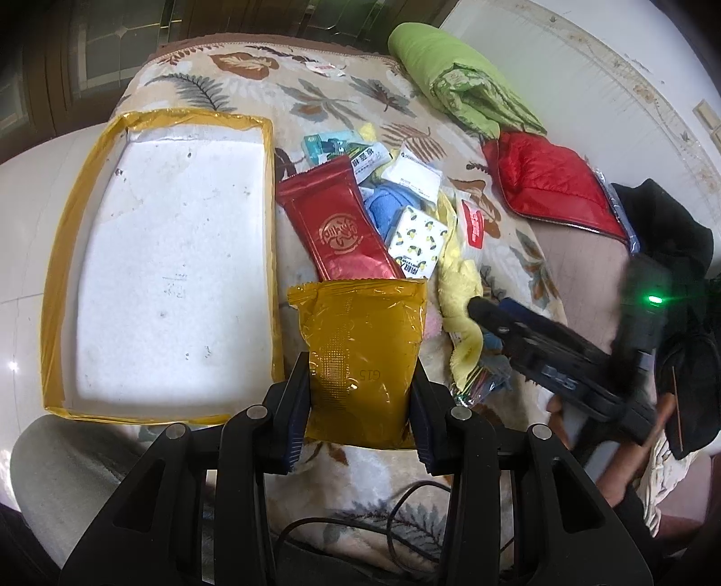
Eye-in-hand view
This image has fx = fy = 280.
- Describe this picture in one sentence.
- A black gripper works over a leaf-patterned cloth where a shallow white tray sits beside a pile of small packets and fabric items, with a second handheld gripper on the right.
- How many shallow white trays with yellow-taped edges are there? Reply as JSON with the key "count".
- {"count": 1}
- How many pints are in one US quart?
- Two pints
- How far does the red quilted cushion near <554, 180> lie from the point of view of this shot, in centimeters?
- I'd estimate 39.9 cm.
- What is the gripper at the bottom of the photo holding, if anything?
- It is holding a shiny gold packet between its two jaws.
